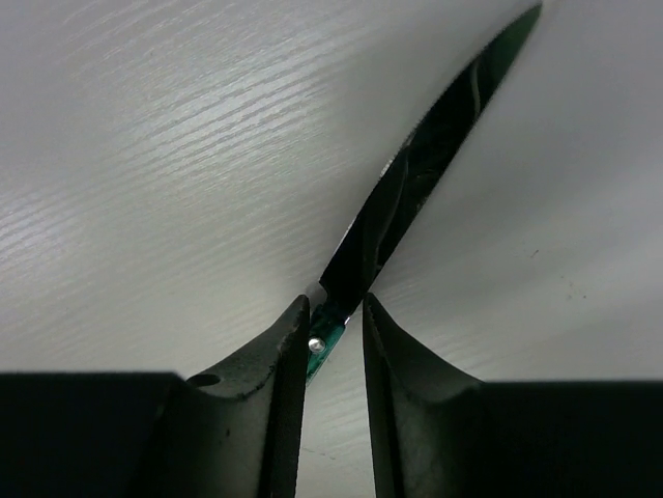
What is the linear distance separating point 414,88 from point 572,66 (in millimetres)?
48

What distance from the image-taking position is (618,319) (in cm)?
15.0

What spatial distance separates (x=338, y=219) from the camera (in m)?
0.141

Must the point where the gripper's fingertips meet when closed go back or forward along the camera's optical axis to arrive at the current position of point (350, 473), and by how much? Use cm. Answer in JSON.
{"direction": "forward", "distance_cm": 3.1}

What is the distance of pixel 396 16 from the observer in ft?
0.391

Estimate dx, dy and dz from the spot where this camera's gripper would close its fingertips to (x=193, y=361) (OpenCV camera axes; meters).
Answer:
(-0.057, 0.026, 0.014)

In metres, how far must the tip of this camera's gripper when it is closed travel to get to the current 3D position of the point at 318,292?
0.006

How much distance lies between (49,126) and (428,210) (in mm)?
130

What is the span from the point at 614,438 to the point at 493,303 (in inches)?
4.89

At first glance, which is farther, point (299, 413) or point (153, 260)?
point (153, 260)

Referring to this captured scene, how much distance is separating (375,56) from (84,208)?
0.112 m

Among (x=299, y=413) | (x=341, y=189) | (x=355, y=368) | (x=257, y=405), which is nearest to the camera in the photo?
(x=257, y=405)

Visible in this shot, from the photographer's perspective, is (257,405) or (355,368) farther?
(355,368)

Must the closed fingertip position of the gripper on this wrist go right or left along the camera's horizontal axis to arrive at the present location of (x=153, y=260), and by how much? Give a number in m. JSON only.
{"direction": "left", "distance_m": 0.066}

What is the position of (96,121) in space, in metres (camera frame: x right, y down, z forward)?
(-0.079, -0.043, 0.133)

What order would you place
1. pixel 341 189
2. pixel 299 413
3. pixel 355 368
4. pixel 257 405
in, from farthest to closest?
pixel 355 368 → pixel 341 189 → pixel 299 413 → pixel 257 405

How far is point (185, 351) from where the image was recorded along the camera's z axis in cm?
16.2

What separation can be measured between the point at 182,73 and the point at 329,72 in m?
0.046

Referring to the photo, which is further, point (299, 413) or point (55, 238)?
point (55, 238)

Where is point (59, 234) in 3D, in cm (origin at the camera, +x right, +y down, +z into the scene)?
(-10.1, -0.6, 14.7)

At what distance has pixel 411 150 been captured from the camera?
129 mm

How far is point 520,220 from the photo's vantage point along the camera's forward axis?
0.138 meters

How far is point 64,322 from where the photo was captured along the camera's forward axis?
0.523 ft

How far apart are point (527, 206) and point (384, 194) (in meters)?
0.049

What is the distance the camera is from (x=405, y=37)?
121mm

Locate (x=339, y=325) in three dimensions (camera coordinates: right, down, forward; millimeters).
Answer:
(1, 27, 150)

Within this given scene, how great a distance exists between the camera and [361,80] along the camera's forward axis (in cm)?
12.5
